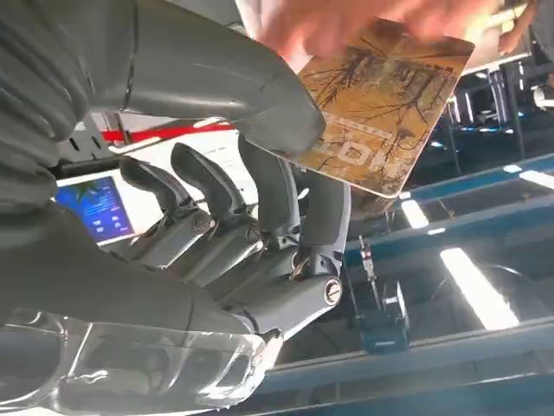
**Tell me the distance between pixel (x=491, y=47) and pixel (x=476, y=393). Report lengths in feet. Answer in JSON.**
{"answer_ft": 7.2}

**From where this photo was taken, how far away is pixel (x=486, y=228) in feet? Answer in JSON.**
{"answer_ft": 12.4}

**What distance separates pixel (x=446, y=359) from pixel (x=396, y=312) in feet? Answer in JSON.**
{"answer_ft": 1.5}

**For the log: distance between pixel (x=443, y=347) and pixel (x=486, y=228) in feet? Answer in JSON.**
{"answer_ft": 7.0}

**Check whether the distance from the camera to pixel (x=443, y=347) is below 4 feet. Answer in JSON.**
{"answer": false}

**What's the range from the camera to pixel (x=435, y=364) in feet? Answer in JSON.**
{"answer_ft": 7.2}

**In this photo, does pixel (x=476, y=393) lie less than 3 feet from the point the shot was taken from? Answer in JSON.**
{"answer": false}

